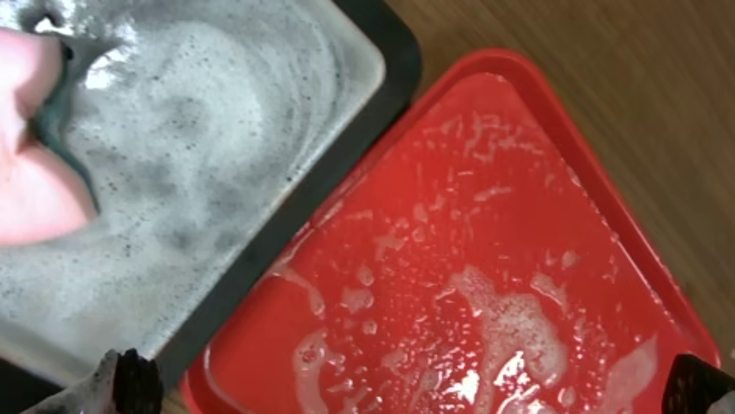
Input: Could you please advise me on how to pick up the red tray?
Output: Please grip it firmly by its raised rim and keep it level, as its surface is wet and may be slippery.
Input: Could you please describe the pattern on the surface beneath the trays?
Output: It is brown with a streaky, wood-like grain.
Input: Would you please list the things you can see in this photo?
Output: I can see a red tray, a dark-rimmed tray or container with greyish, sudsy contents, a pink and dark green sponge-like object, a brown wood-like surface, and parts of the gripper at the bottom edge.
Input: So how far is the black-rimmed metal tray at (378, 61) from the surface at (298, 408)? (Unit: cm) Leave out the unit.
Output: 22.1
